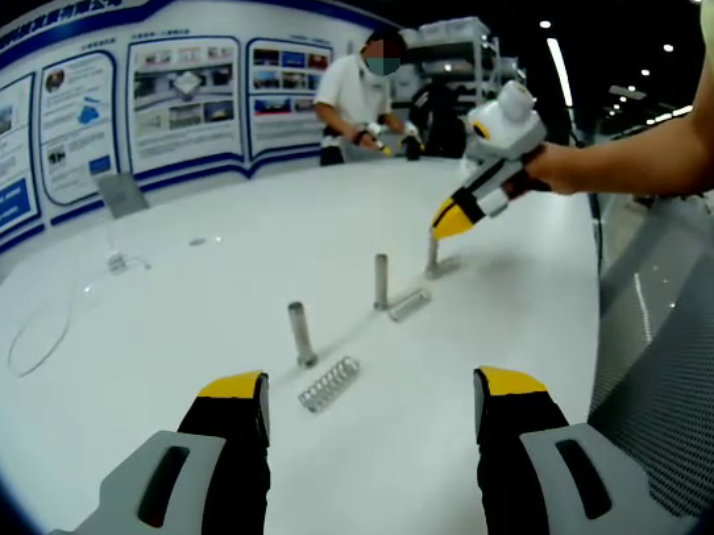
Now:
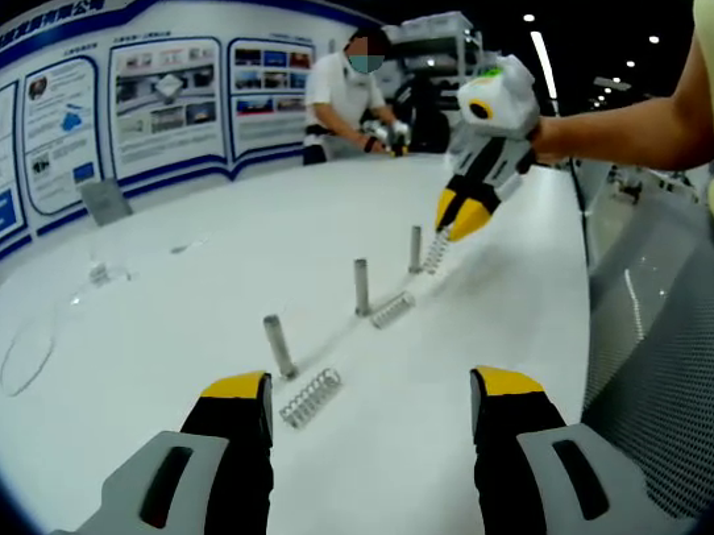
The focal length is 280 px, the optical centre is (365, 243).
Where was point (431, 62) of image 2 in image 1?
[448, 67]
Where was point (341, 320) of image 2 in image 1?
[361, 313]
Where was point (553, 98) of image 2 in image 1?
[569, 105]
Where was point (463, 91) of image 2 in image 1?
moved
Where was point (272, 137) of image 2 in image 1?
[289, 137]
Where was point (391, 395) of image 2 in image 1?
[407, 385]
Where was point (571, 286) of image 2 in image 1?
[581, 289]
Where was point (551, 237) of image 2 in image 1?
[564, 242]
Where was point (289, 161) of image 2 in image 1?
[306, 161]
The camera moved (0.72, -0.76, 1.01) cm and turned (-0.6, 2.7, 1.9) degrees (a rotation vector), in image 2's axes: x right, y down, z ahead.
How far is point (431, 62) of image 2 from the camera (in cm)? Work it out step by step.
Same point in image 1: (448, 67)
Lens distortion: too large to triangulate
Estimated depth: about 255.4 cm
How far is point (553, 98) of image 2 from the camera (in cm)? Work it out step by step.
Same point in image 1: (569, 105)
Lens distortion: too large to triangulate
Estimated depth: about 308.5 cm
